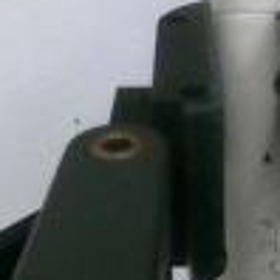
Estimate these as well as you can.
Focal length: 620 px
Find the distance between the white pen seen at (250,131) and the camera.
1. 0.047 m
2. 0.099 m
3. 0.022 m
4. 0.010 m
2.
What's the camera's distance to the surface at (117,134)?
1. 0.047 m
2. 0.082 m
2.
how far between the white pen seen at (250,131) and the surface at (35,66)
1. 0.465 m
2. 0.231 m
2.
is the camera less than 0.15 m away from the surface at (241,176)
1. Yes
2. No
1.
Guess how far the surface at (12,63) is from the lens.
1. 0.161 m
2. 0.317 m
2.
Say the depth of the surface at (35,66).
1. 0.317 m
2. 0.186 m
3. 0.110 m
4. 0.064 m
1.
